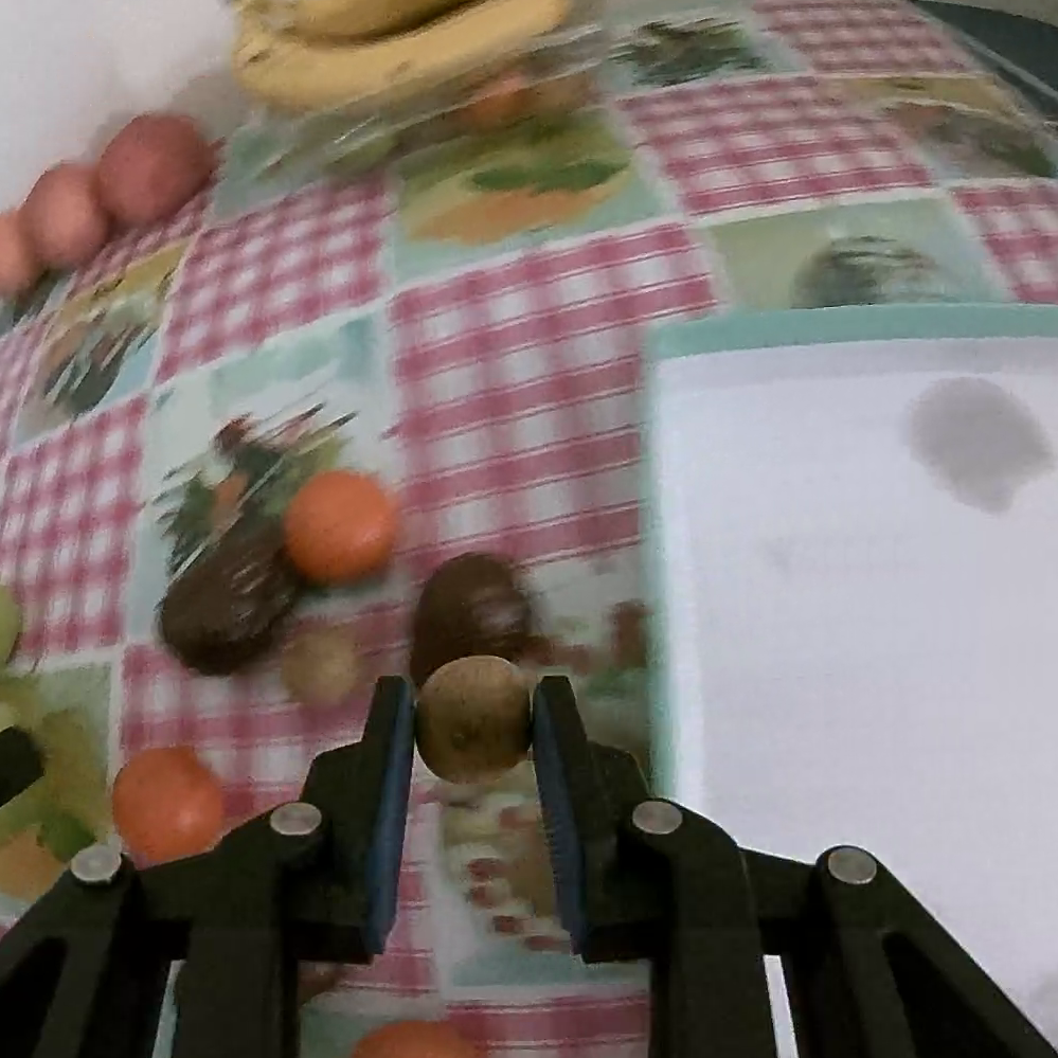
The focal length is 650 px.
To reach where the kiwi sits, must the bananas move closer to the camera or farther from the camera?
closer
To reach the orange at pixel (339, 524), which is stationary, would the kiwi move closer to the camera or farther from the camera?
farther
Quick one: the orange at pixel (339, 524) wider than 7.3 cm? Return a boolean.
False
Picture-wise, is the orange at pixel (339, 524) up or down from the kiwi?
up
If the robot picked up the orange at pixel (339, 524) and carried it over to the bananas, would it move up or down in the image?
up
Centring the orange at pixel (339, 524) horizontally in the frame: does it need to travel right or left?
right
